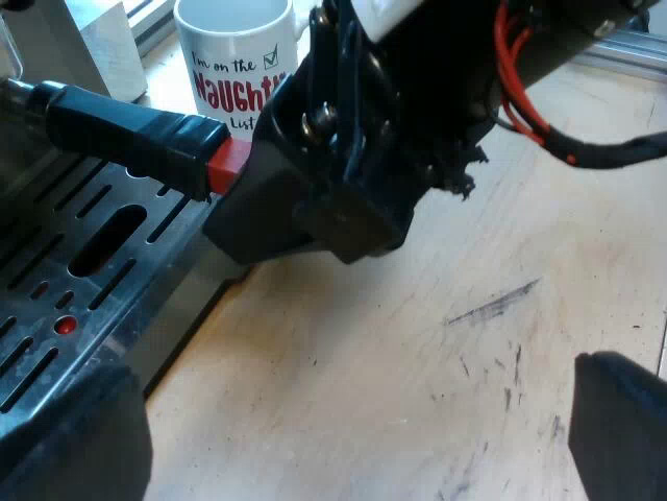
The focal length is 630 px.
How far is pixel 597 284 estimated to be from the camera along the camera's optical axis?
394 mm

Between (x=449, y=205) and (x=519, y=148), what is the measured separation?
0.08m

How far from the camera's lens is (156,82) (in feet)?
1.77

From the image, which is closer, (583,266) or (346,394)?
(346,394)

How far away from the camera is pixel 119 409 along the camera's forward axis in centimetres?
10.7

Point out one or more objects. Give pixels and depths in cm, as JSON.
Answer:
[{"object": "wooden table", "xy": [417, 344], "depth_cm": 36.7}, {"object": "pale box", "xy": [109, 42], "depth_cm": 47.5}, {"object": "white mug", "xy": [235, 64], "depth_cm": 42.8}]

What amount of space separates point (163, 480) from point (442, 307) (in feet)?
0.60

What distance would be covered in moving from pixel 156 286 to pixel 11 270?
78 mm

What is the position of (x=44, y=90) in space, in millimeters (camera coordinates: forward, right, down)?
(264, -123, -73)

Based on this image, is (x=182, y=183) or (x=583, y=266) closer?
(x=182, y=183)

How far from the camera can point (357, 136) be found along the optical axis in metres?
0.14

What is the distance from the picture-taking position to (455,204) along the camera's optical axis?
1.449 feet

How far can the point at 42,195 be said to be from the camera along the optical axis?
1.217 feet

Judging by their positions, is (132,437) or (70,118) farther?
(70,118)

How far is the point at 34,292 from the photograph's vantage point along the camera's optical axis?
0.33 metres

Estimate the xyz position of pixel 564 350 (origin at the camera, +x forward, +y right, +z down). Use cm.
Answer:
(36.4, 12.7, 4.8)

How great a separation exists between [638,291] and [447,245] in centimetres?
11.8

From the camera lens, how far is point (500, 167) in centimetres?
46.5
